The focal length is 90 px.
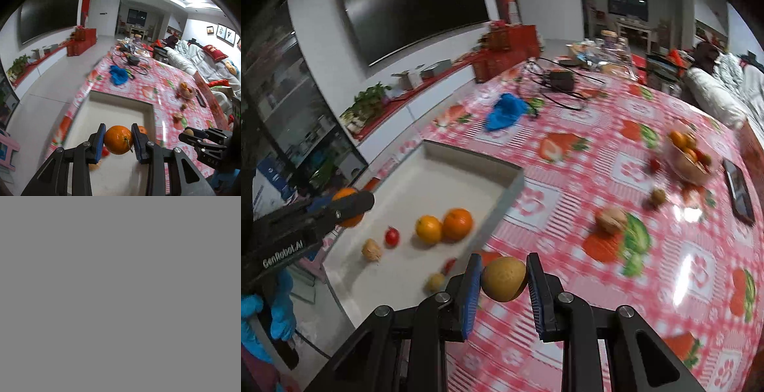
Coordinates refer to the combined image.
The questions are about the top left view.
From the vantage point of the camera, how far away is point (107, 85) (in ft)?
1.174

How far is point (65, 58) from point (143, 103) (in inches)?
80.68

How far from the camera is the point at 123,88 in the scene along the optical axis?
356 mm

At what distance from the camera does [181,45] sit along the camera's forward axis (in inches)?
70.43

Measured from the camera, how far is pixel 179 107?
0.334 metres

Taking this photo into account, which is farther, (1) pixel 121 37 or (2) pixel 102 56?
(1) pixel 121 37

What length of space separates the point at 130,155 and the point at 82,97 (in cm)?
21.8

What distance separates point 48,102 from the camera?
2.876ft

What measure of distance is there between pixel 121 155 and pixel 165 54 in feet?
3.720

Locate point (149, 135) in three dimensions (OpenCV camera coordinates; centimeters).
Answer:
(8.7, 9.0, 23.3)

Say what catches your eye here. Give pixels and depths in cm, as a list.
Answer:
- short green stem (128, 143): 9.1 cm
- shallow white rectangular tray (120, 99): 28.2 cm

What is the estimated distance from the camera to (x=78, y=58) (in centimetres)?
166.9

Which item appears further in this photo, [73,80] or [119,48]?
[73,80]

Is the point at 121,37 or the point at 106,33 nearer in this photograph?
the point at 106,33

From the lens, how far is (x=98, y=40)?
2866 mm

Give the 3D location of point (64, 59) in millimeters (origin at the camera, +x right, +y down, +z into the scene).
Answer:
(-1149, -930, 1591)

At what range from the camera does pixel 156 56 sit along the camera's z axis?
0.860 m

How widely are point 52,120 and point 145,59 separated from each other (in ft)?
3.318
